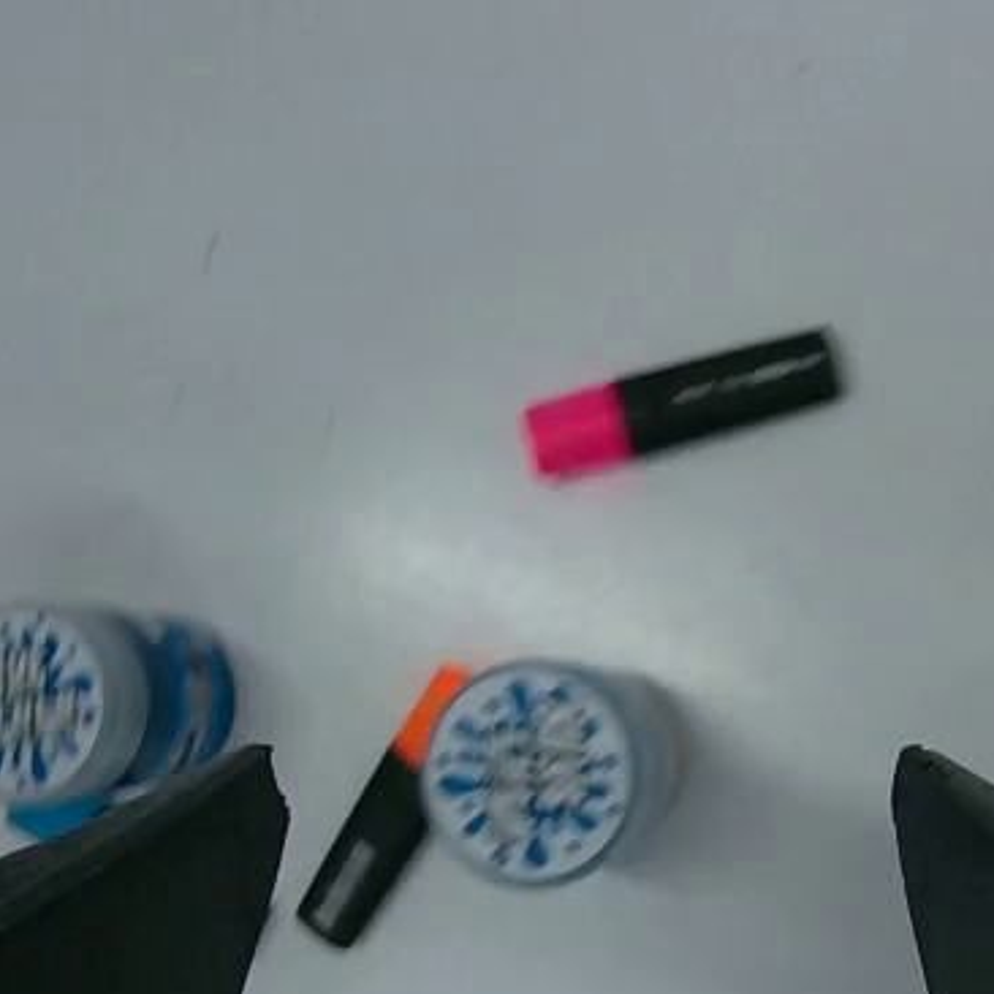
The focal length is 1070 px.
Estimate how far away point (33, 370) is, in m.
0.411
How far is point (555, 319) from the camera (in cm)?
37.2
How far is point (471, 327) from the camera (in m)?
0.377
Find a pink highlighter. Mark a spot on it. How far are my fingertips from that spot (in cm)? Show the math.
Where the fingertips would meet: at (584, 773), depth ≈ 14.9 cm
Pink highlighter: at (672, 406), depth ≈ 34.7 cm
Ahead = object depth - fingertip depth = 34.7 - 14.9 = 19.8 cm
Right of the fingertips ≈ 2.1 cm
Down from the fingertips ≈ -9.4 cm
Distance = √(ahead² + right² + down²) = √(19.8² + 2.1² + (-9.4)²) = 22.0 cm
